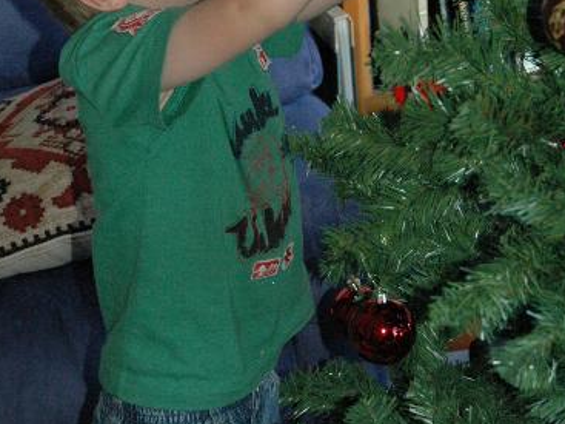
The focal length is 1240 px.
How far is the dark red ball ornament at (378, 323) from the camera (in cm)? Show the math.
Endpoints: (334, 323), (415, 323)
True span ≈ 6.6 cm
Apparent span = 415 - 334 = 81 px
Depth = focal length × true span / apparent span = 1240 × 6.6 / 81 = 101.0 cm
